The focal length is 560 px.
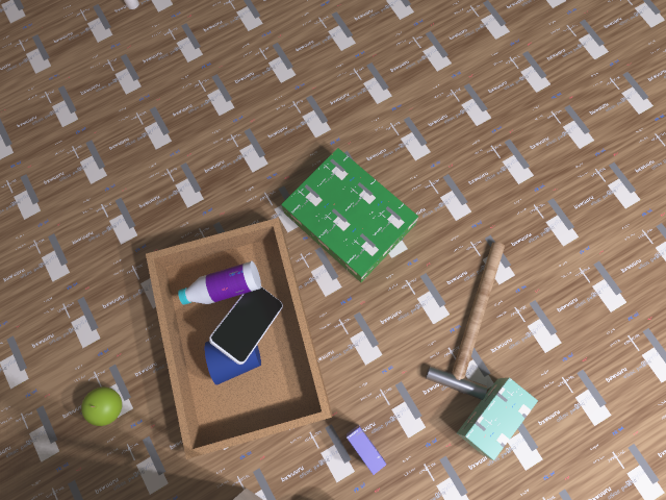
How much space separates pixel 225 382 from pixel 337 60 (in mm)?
725

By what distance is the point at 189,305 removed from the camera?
1104mm

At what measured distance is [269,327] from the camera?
108.8 cm

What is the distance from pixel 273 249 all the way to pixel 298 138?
0.250 m

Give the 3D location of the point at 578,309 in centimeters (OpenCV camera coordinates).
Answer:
(47.4, 11.6, 108.1)

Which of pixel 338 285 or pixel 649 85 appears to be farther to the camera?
pixel 649 85

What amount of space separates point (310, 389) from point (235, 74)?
69.6cm

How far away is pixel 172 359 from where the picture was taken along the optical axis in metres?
1.007

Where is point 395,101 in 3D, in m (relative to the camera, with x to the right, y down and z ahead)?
(0.136, -0.320, 1.206)

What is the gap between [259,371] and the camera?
1.068 metres

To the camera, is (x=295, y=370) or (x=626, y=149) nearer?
(x=295, y=370)

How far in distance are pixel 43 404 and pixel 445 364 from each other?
773 mm

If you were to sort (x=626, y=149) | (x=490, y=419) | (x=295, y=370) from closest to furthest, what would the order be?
(x=490, y=419)
(x=295, y=370)
(x=626, y=149)

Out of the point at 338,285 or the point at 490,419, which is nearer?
the point at 490,419

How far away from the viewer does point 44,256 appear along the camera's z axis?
1142mm

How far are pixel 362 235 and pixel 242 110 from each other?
1.305 ft

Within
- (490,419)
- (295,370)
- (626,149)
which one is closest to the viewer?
(490,419)

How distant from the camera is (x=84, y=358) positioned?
42.79 inches

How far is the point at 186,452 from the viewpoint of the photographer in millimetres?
966

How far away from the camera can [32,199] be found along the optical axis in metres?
1.174

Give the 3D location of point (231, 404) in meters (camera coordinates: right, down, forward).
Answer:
(-0.191, 0.292, 1.054)

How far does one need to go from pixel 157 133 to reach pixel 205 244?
1.019 feet

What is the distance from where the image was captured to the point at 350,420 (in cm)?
104.3
